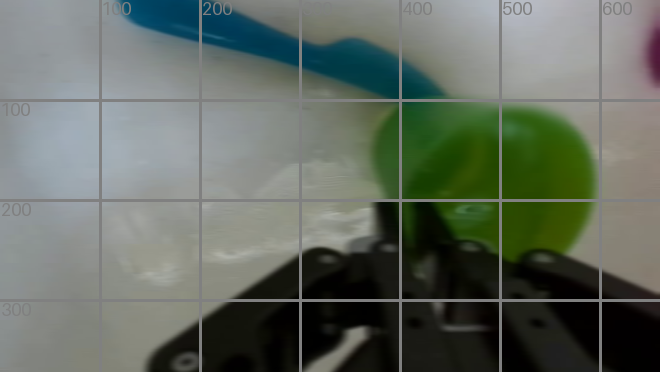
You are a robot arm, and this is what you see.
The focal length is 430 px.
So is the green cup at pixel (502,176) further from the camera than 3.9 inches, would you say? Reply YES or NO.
YES.

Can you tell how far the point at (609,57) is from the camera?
About 9.6 inches.

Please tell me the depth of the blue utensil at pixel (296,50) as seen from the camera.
About 8.3 inches.

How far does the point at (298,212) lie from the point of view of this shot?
About 9.4 inches.

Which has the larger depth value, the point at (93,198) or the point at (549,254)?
The point at (93,198).

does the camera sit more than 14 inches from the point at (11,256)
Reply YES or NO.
NO.

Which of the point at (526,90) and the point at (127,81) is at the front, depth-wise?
The point at (127,81).

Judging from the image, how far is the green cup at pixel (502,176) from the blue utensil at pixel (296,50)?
About 4.4 inches.

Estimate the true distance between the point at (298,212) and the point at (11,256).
About 5.9 inches.

